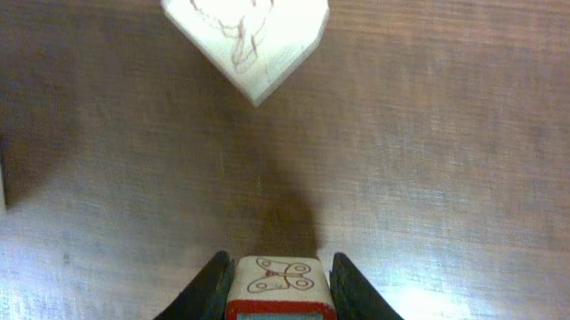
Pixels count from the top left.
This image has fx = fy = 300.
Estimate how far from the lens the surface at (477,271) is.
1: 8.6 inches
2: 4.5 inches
2
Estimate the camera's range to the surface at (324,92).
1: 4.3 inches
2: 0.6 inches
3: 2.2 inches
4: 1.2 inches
1
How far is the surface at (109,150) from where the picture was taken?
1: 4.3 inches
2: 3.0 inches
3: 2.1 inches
1
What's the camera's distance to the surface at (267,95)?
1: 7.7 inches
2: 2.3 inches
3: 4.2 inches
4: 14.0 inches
3
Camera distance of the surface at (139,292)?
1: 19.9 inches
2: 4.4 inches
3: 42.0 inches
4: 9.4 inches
2
